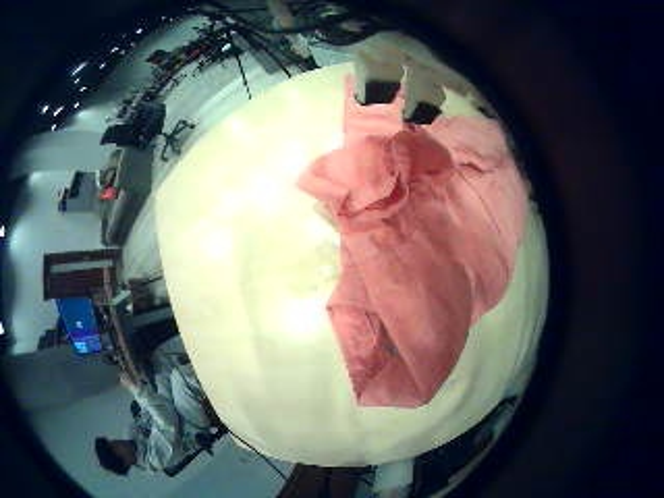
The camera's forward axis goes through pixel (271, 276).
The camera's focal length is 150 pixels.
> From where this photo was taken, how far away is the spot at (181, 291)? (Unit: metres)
0.293 m
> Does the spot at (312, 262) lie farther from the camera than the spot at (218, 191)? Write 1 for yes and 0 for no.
0
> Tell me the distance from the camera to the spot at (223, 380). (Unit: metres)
0.266 m
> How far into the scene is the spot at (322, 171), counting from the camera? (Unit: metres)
0.110 m
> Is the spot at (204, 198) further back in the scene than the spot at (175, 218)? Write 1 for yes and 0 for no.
0
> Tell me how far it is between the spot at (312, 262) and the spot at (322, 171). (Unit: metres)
0.093 m
